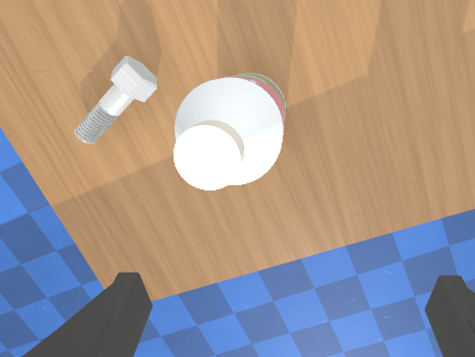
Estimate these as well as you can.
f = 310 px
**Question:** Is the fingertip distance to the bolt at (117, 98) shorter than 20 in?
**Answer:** Yes.

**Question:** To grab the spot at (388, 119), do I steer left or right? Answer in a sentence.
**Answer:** With respect to the fingers, the spot at (388, 119) is located on the right.

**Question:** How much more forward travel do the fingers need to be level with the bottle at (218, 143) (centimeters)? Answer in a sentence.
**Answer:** The forward offset of the bottle at (218, 143) from the gripper's fingertips along the gripper's axis is 5.6 cm.

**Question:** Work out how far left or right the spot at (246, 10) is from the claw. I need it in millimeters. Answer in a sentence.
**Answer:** The side offset from the fingertips to the spot at (246, 10) works out to 35 mm left.

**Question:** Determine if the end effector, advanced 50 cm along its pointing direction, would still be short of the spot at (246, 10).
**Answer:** No.

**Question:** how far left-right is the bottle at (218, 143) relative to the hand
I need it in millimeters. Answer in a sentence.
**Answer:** Measured sideways from the fingers, the position of the bottle at (218, 143) is 30 mm left.

